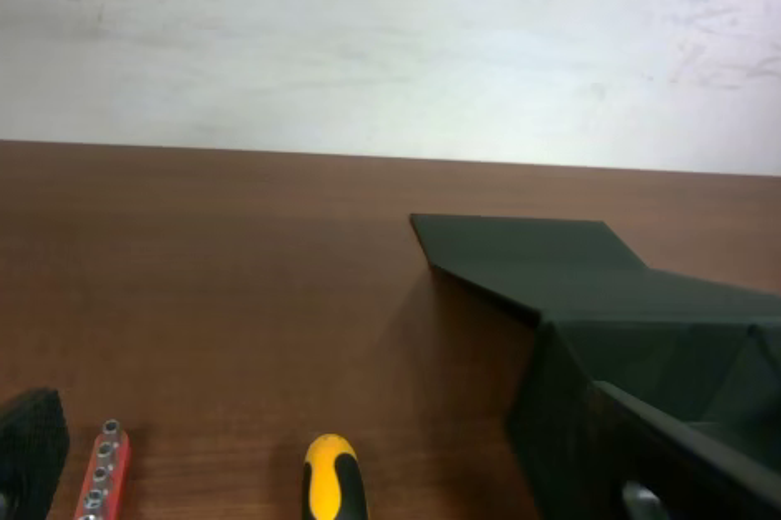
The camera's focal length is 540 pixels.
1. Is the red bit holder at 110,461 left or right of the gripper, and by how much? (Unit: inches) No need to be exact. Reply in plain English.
Relative to the jaws, the side-to-side position of the red bit holder at 110,461 is 4 inches to the left.
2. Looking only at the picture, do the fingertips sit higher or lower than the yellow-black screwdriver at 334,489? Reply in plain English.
The fingertips are higher in the picture.
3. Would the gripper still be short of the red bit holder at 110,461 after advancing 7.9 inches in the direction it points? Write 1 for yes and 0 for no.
0
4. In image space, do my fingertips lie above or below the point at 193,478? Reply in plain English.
In the picture, the fingertips are above the point at 193,478.
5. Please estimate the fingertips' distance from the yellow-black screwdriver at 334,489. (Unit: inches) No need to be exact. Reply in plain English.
The yellow-black screwdriver at 334,489 sits 6 inches from the gripper's fingertips.
